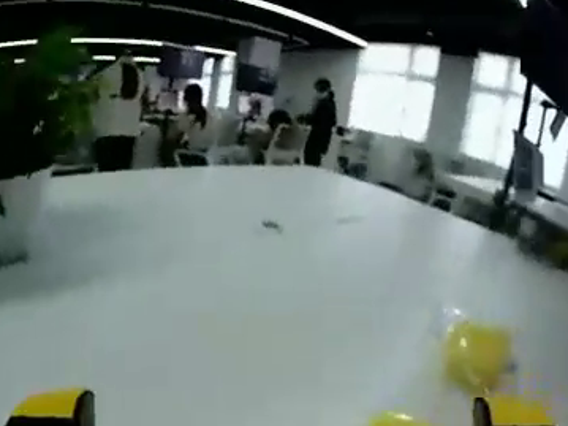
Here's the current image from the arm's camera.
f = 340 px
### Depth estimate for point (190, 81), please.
Roughly 3.17 m.

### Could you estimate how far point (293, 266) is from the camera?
Approximately 0.50 m.

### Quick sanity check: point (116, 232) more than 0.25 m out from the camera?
Yep.

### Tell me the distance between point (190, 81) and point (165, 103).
They're about 0.35 m apart.

